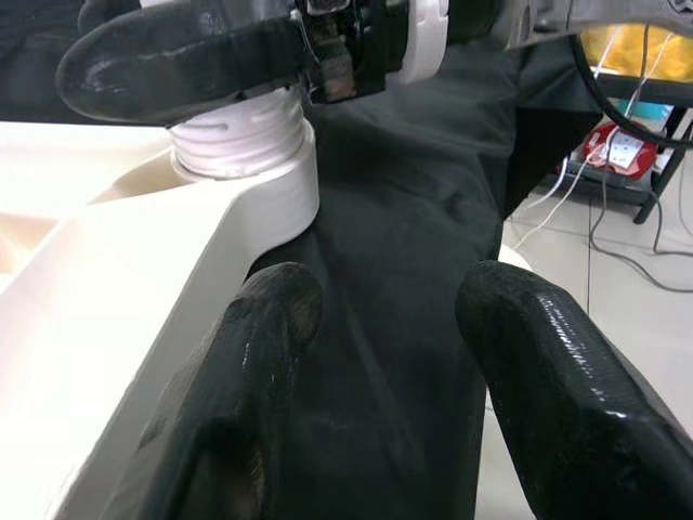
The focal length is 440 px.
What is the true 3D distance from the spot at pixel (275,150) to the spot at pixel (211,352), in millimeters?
92 millimetres
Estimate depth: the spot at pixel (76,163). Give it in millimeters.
166 millimetres
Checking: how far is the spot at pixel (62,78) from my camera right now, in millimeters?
114 millimetres
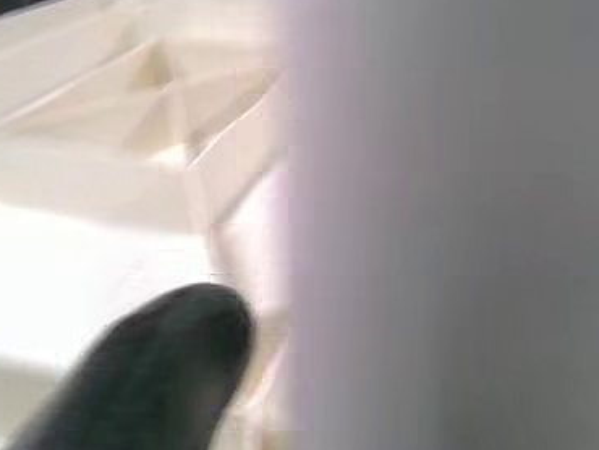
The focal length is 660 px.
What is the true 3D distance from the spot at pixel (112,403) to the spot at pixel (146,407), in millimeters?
3 millimetres
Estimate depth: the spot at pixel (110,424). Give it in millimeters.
62 millimetres
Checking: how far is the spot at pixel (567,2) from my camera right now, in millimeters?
41 millimetres
